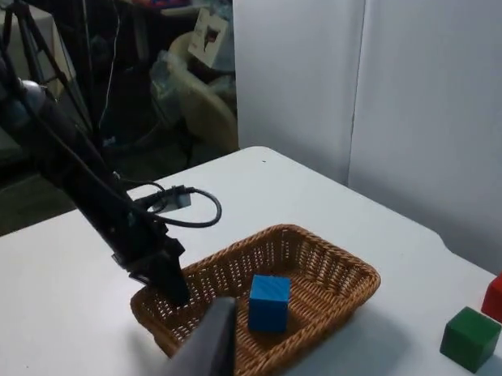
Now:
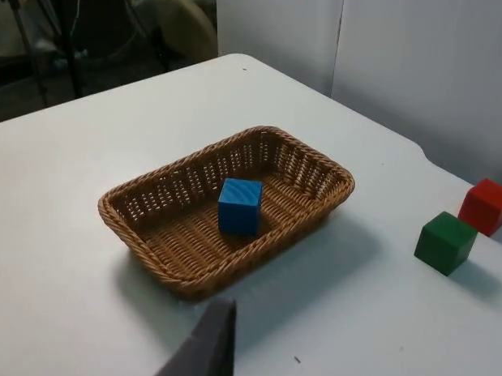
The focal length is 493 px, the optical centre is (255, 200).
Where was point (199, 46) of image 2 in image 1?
[221, 133]
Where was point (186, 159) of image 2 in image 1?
[213, 257]
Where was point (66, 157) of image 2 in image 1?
[100, 256]
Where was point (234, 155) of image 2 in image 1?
[257, 252]
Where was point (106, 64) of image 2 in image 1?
[132, 149]
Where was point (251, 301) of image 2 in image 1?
out of view
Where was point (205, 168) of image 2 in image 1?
[231, 265]
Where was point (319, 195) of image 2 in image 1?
[343, 291]
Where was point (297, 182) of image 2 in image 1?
[319, 279]
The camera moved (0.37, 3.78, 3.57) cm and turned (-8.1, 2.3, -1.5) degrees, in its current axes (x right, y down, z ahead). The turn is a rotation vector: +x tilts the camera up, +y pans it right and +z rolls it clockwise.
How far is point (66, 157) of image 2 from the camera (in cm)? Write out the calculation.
Same point in image 1: (100, 256)
Lens distortion: small
With the camera's turn undone = (100, 256) rotated by (8.1, -2.3, 1.5) degrees = (78, 182)
Disparity in y = 182 - 157 = 25 px
Pixels from centre = 182 - 200 = -18 px
Depth = (focal length * move down - pixels from centre * move ahead) / disparity = (493 * 3.78 - (-18) * 3.57) / 25 = (1863.54 - (-64.26)) / 25 = 1927.8 / 25 = 77.1 cm
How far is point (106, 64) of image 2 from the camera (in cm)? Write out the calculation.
Same point in image 1: (132, 149)
Lens distortion: small
With the camera's turn undone = (132, 149) rotated by (8.1, -2.3, 1.5) degrees = (110, 72)
Disparity in y = 72 - 64 = 8 px, too small to triangulate
Estimated depth ~ 295.2 cm
